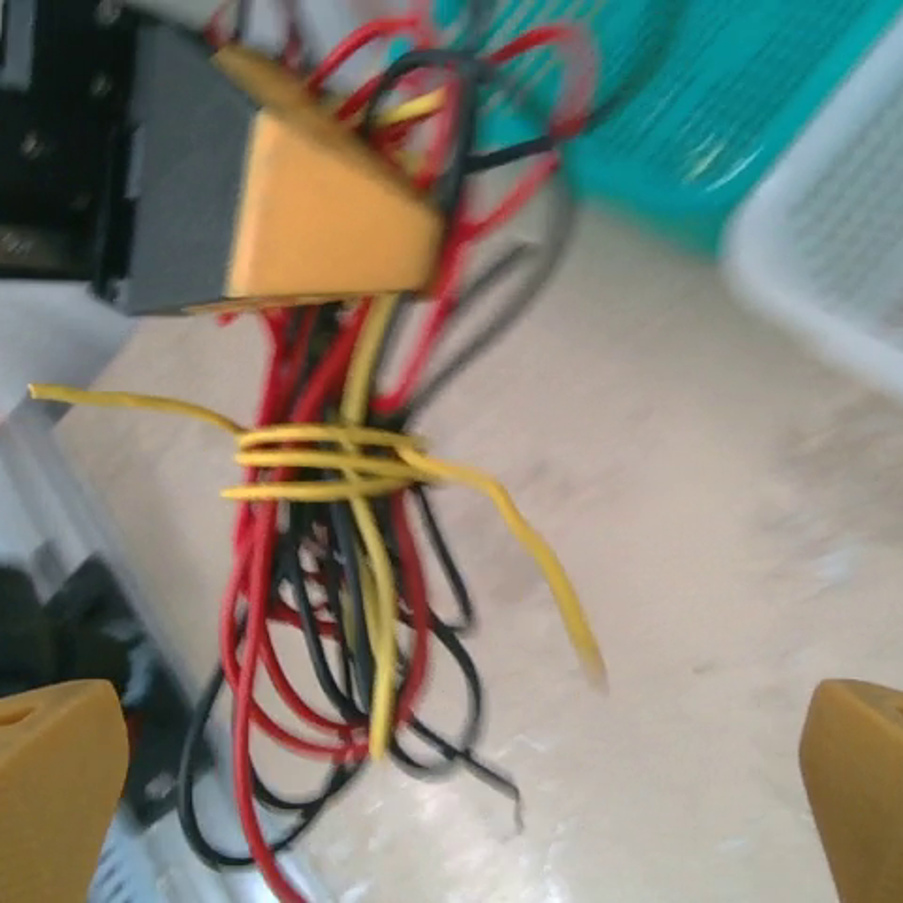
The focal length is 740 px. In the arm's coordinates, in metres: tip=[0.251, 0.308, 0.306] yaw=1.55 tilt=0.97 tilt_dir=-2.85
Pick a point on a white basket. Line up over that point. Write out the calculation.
White basket: at (900, 239)
Going straight down, the gripper lands at: (721, 770)
Gap right in the picture ≈ 0.122 m
Gap up in the picture ≈ 0.242 m
Picture right, in the arm's axes = (cos(yaw), sin(yaw)) = (cos(1.55), sin(1.55)) = (0.021, 1.000)
Picture up, in the arm's axes = (-sin(yaw), cos(yaw)) = (-1.000, 0.021)
Move = gap right · picture right + gap up · picture up = 0.122 · (0.021, 1.000) + 0.242 · (-1.000, 0.021) = (-0.239, 0.127) m
Target = tip + move = (0.251, 0.308) + (-0.239, 0.127) = (0.012, 0.435) m
Length of the move = √((-0.239)² + 0.127²) = 0.271 m
Lined up before moving (within 0.02 m)? 0.271 ≥ 0.02, so no
